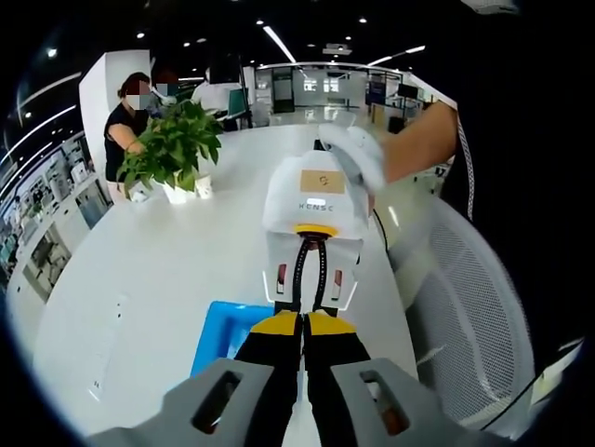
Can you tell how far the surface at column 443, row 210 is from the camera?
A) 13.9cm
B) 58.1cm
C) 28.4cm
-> C)
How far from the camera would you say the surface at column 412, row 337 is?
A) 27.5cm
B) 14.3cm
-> A)
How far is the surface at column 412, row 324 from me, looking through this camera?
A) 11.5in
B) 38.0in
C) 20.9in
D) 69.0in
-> A)
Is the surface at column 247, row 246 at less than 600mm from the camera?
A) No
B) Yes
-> B)
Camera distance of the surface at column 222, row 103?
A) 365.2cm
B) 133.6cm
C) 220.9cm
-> B)
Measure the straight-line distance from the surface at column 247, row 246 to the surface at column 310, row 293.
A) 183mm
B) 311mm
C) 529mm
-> A)
